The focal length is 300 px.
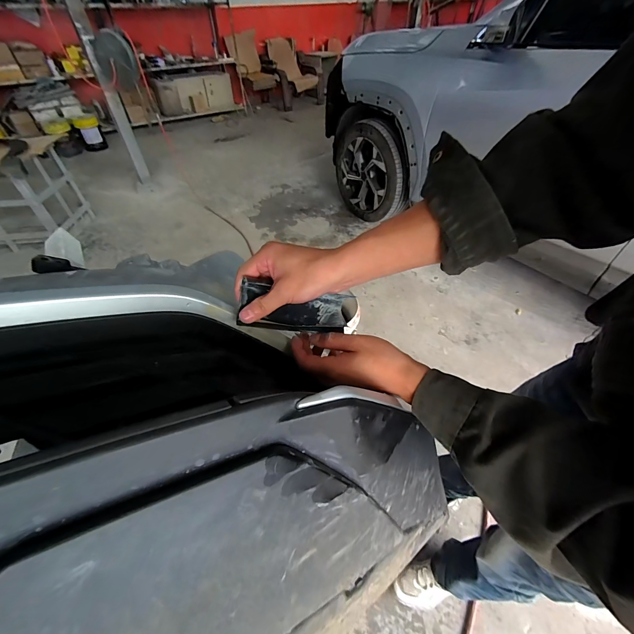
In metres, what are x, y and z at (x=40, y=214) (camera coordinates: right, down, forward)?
(-1.806, -0.672, 1.988)

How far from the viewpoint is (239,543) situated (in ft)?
0.636

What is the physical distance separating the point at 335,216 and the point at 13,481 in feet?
8.356

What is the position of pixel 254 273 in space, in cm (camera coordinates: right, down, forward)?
(-7.0, -4.8, 34.0)

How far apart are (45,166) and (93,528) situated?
2.772 meters

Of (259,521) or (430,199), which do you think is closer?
(259,521)

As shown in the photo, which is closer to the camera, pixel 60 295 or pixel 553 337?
pixel 60 295

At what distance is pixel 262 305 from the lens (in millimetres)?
328

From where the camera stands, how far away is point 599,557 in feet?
0.714

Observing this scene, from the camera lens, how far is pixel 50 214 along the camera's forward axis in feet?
6.819

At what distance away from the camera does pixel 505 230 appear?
0.917 ft

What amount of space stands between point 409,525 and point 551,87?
71.04 inches

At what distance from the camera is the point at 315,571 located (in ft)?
0.803

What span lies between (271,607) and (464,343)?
162.4 centimetres

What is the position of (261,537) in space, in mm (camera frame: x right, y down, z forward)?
(-37, 147, 202)

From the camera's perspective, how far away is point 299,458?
0.726 ft

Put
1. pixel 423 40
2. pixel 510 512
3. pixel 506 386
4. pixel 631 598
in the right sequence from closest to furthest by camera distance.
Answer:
pixel 631 598, pixel 510 512, pixel 506 386, pixel 423 40

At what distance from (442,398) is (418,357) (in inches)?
52.34

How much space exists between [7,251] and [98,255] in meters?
0.600

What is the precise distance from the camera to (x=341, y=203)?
262.4 centimetres

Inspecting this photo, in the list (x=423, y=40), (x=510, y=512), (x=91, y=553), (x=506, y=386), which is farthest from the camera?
(x=423, y=40)

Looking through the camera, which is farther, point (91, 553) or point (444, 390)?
point (444, 390)

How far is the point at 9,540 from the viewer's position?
5.49 inches
